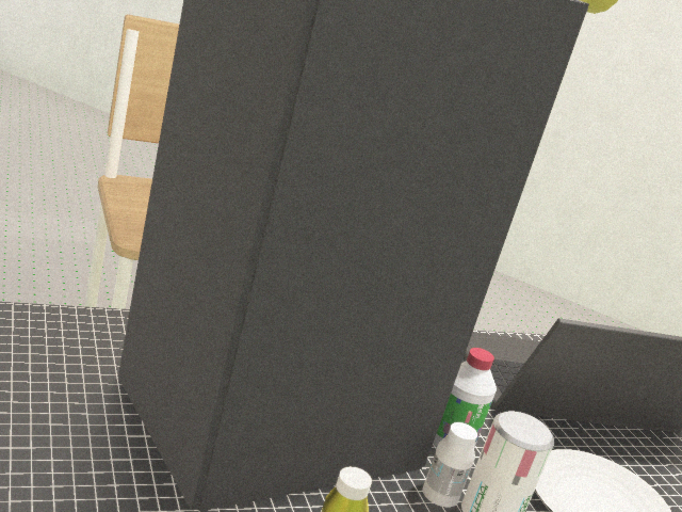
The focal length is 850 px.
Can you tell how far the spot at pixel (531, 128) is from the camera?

825 mm

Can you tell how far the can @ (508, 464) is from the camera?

879 mm

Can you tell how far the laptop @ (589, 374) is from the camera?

1107 mm

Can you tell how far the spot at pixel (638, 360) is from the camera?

1090 mm

